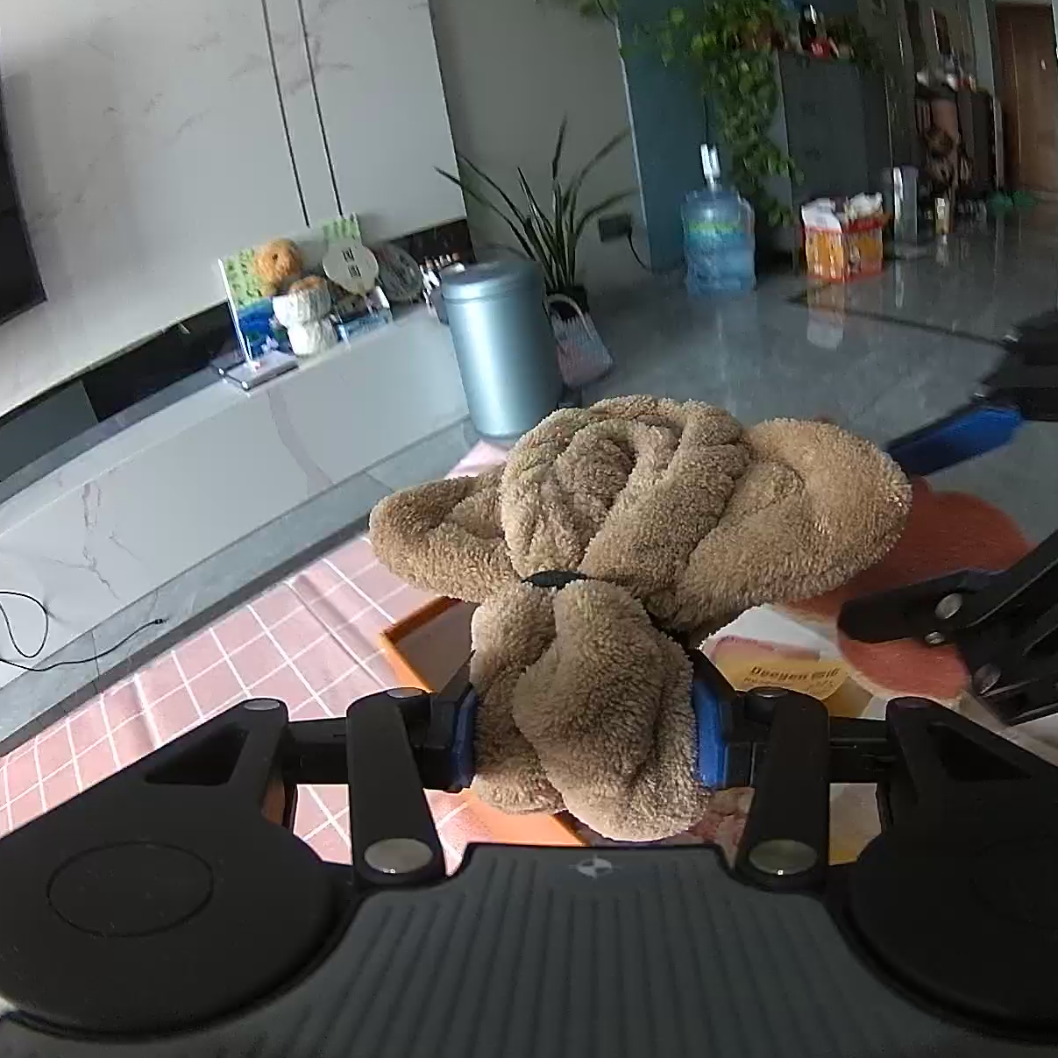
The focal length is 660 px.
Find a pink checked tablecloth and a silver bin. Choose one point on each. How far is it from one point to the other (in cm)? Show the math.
Pink checked tablecloth: at (179, 697), depth ≈ 37.5 cm
Silver bin: at (499, 351), depth ≈ 146.8 cm
Gap across the image ≈ 50.2 cm
Depth gap = 146.8 − 37.5 = 109.3 cm
Distance = √(gap across the image² + depth gap²) = √(50.2² + 109.3²) = 120.3 cm
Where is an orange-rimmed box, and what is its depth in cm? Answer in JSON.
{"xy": [407, 653], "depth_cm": 23.8}
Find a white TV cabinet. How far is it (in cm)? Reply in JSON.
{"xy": [152, 469], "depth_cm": 115.1}
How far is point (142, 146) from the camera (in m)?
1.07
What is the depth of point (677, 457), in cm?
14.7
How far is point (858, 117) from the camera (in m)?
2.48
